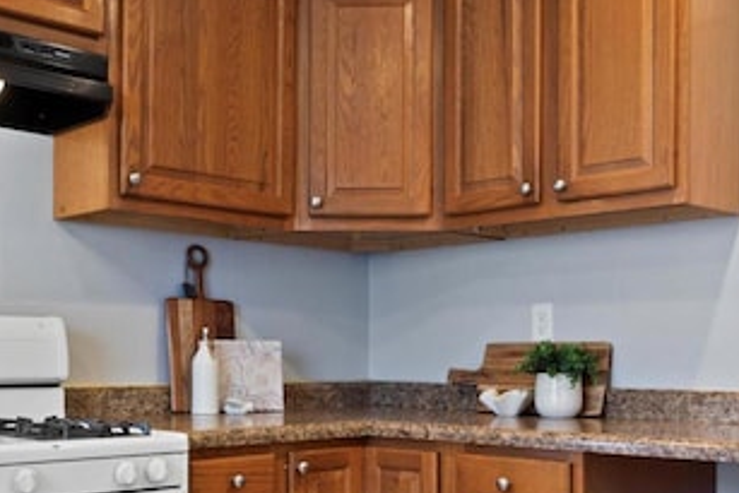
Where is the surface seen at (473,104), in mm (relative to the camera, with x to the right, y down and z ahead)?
(283, -383, 2815)

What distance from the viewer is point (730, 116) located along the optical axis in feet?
8.11

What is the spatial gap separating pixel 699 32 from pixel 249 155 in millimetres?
1182

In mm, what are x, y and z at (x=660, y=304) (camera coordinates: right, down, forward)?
(757, 153, 2628)

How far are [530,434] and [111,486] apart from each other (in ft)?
2.94

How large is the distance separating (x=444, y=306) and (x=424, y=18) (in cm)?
87

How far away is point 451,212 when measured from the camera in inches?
112

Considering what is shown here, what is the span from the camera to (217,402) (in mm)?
2796

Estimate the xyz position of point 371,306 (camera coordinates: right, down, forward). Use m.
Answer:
(0.01, 0.21, 3.40)

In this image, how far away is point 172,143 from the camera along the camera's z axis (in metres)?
2.61

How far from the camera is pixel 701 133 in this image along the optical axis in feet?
7.83

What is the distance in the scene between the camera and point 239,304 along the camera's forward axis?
9.95ft

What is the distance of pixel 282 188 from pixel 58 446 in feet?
3.83

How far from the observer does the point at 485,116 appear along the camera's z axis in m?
2.78

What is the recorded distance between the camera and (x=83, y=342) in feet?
8.79

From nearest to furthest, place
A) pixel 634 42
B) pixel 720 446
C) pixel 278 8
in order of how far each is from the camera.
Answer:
pixel 720 446
pixel 634 42
pixel 278 8

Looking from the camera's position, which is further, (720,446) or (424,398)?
(424,398)

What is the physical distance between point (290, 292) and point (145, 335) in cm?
53

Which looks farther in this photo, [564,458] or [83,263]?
[83,263]

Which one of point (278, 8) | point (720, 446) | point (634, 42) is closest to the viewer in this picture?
point (720, 446)

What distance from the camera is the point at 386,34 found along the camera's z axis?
9.60 ft

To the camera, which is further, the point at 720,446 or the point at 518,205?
the point at 518,205

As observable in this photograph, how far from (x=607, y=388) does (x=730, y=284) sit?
16.6 inches
